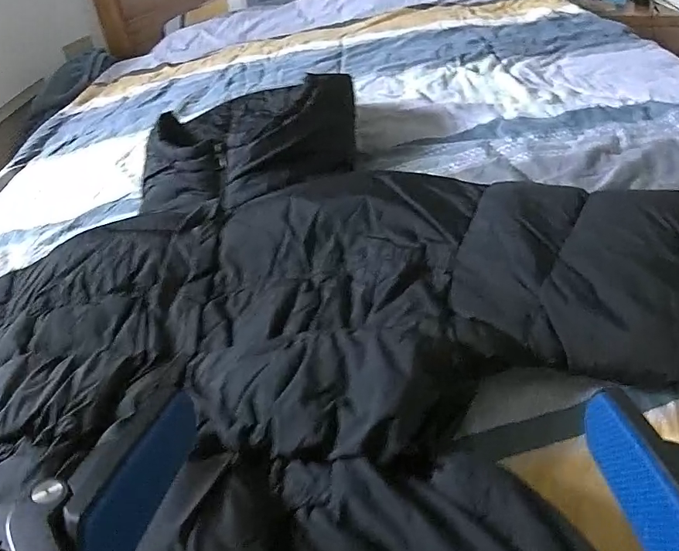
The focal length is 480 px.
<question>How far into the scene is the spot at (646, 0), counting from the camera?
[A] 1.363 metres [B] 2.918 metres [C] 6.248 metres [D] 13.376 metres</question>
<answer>A</answer>
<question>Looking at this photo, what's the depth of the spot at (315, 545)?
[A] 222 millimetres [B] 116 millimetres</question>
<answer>A</answer>
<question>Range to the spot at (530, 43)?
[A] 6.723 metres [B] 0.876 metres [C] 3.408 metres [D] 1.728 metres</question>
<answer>B</answer>
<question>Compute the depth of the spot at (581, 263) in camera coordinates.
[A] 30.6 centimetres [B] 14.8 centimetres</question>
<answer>A</answer>
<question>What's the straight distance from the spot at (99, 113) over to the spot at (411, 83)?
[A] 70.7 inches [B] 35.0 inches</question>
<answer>B</answer>
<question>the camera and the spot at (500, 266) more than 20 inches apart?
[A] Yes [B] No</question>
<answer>B</answer>
